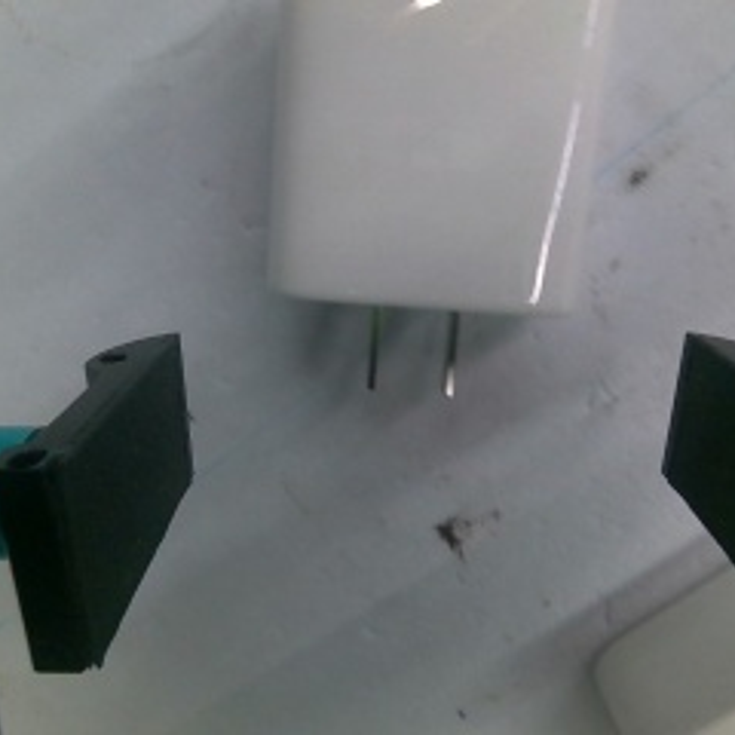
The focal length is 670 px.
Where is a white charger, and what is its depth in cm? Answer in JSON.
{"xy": [439, 90], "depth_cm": 8.7}
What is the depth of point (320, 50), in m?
0.087
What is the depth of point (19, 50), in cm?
11.5
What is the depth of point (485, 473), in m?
0.131
